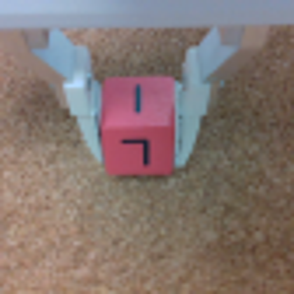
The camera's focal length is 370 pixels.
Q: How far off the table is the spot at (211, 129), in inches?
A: 0.0in
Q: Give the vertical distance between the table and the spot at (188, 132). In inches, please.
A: 1.2in
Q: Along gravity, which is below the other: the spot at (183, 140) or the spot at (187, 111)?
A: The spot at (183, 140)
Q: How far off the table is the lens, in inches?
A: 6.9in
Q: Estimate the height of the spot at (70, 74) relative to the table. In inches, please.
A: 2.9in
